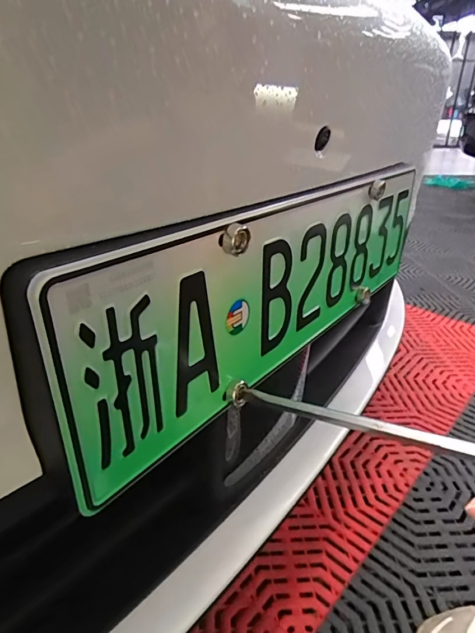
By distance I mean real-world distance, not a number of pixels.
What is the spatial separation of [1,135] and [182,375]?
0.225m

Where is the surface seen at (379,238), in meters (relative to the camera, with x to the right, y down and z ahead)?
(0.158, -0.087, 0.463)

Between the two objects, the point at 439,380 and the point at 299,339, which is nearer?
the point at 299,339

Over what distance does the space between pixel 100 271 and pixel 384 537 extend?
724mm

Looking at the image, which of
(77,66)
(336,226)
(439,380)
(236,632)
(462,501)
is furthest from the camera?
(439,380)

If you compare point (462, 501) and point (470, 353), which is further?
point (470, 353)

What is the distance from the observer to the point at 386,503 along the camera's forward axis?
0.762 m

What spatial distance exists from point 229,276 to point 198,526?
0.276 metres

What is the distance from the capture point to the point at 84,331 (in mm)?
187

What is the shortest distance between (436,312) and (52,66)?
1.453 meters

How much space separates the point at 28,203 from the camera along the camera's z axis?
1.254ft

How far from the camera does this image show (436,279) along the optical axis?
1.719m

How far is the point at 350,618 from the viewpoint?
1.947 feet

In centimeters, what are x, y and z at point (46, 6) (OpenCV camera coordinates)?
(-9.6, -15.6, 20.9)

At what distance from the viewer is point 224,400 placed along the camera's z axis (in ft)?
0.983

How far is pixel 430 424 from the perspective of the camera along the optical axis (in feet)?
3.080

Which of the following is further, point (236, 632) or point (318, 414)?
point (236, 632)

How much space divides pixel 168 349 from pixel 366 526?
656 mm

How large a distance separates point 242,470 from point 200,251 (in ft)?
0.968

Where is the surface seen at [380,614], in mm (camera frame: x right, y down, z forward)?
(207, 432, 601)

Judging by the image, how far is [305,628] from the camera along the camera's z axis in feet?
1.899

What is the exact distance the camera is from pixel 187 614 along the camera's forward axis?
363 millimetres

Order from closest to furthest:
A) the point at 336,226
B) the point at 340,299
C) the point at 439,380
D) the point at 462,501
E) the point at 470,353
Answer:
the point at 336,226 → the point at 340,299 → the point at 462,501 → the point at 439,380 → the point at 470,353
